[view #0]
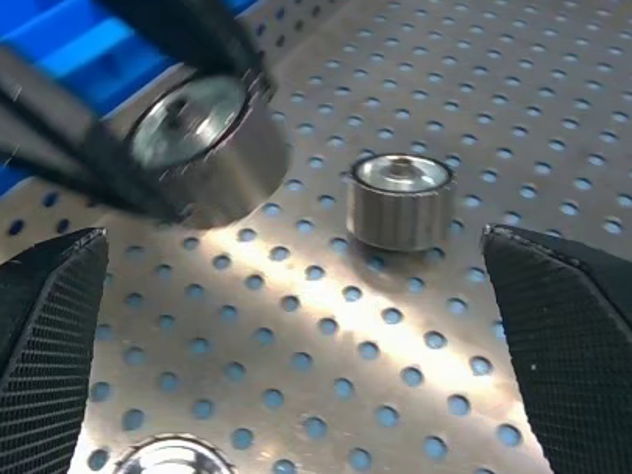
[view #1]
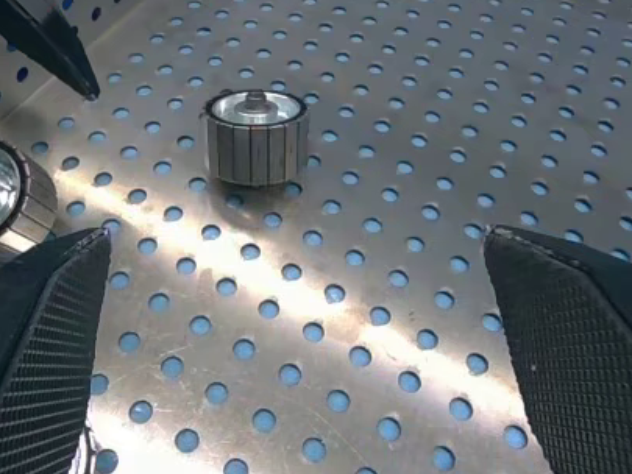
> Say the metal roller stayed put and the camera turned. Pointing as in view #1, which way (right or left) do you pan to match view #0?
Left.
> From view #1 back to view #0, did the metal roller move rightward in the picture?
Yes.
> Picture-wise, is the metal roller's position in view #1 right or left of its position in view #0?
Left.
